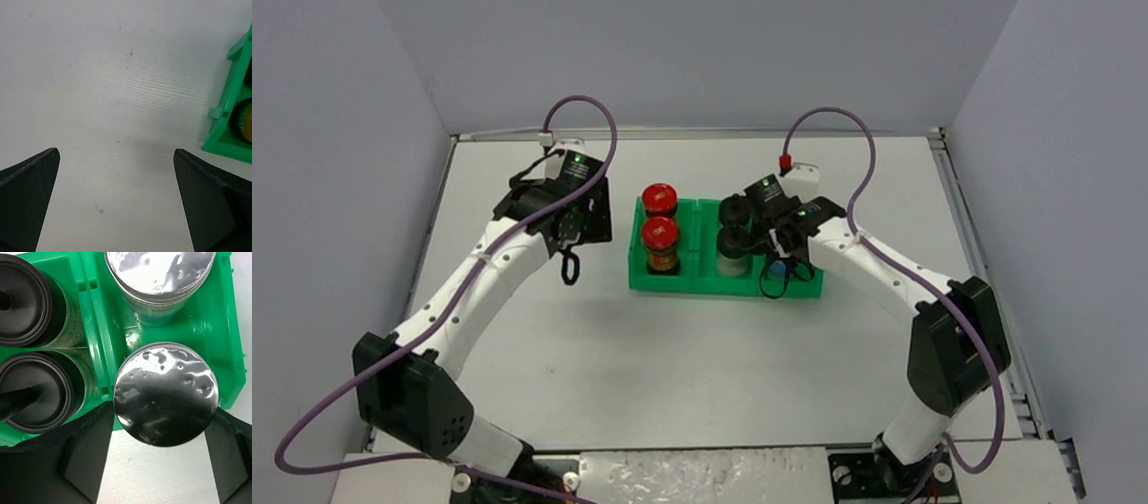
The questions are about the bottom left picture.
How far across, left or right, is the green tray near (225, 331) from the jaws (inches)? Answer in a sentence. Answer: With respect to the gripper tips, the lateral displacement of the green tray near (225, 331) is 2.4 inches to the right.
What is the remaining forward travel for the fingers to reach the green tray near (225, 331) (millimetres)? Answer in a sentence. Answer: The forward offset of the green tray near (225, 331) from the gripper's fingertips along the tool axis is 72 millimetres.
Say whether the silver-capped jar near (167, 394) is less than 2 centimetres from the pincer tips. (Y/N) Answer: N.
